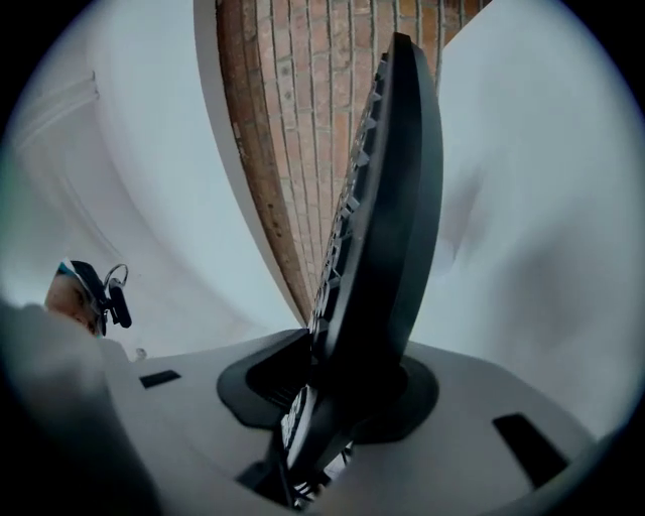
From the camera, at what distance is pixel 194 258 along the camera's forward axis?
1.186 m

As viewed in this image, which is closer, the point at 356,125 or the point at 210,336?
the point at 356,125

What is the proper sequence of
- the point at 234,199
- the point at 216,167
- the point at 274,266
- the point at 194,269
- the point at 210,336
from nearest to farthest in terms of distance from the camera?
the point at 216,167 → the point at 234,199 → the point at 274,266 → the point at 194,269 → the point at 210,336

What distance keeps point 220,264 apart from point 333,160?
1.124m

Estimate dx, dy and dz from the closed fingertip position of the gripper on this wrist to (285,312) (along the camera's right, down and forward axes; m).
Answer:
(-0.479, 0.605, 1.592)

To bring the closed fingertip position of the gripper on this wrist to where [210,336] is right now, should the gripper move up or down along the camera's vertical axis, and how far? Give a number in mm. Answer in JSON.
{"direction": "down", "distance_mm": 1474}

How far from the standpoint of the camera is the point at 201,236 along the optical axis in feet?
2.612

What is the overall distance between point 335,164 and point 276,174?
0.848ft

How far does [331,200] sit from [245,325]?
3.019 m

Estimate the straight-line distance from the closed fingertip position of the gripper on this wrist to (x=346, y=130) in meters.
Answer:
0.546

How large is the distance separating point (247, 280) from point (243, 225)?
702 millimetres

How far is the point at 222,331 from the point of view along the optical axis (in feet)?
8.021

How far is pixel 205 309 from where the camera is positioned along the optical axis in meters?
2.145

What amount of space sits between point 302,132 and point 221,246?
0.796 meters

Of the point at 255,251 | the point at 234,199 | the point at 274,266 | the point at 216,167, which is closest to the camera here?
the point at 216,167

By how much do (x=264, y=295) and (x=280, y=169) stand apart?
123.9 cm

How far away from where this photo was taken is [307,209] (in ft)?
2.236

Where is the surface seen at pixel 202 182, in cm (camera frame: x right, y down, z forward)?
(-50.8, -30.2, 48.1)

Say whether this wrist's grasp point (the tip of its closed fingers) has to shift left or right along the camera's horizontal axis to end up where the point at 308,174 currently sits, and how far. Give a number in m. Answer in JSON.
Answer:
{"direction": "left", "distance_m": 0.064}

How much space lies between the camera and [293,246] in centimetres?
92.0

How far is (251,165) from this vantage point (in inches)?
22.47

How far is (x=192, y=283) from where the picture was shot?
1823 mm

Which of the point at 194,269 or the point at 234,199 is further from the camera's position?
the point at 194,269

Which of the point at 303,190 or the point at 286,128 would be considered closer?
the point at 286,128

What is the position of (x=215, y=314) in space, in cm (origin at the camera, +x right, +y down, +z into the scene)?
(-213.1, 110.4, 242.0)

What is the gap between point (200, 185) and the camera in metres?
0.490

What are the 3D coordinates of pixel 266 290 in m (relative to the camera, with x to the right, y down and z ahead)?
(-0.554, 0.309, 1.323)
